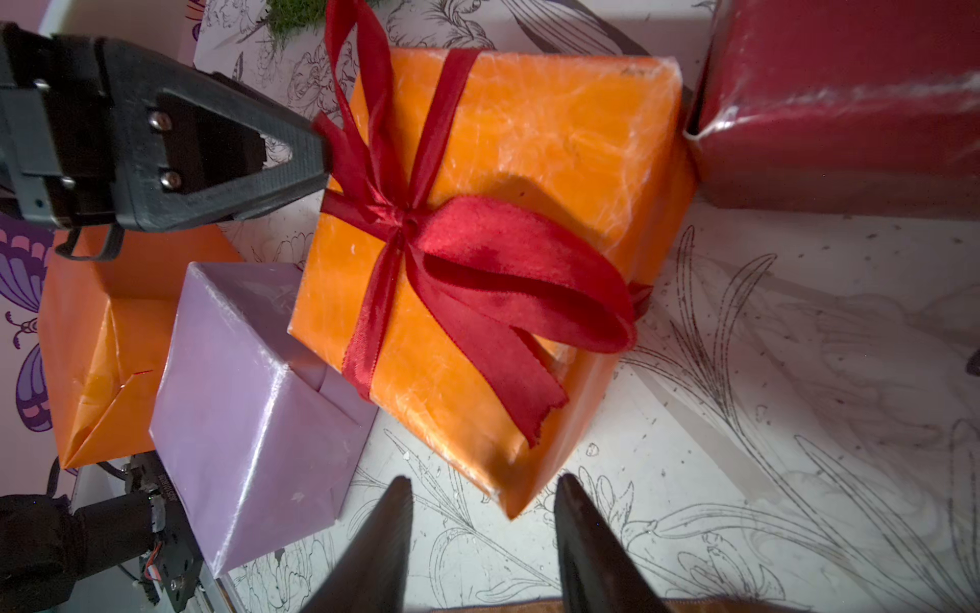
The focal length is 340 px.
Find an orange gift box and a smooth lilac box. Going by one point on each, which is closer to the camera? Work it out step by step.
Orange gift box: pixel (107, 303), depth: about 22.1 cm
Smooth lilac box: pixel (260, 426), depth: about 17.7 cm
Comparison: 17.7 < 22.1
Answer: smooth lilac box
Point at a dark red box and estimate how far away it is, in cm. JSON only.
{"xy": [835, 120], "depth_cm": 7.5}
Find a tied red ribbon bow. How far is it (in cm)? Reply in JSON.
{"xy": [508, 279], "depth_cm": 9.8}
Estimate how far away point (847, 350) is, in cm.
12.4
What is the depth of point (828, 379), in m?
0.13
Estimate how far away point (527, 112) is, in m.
0.11
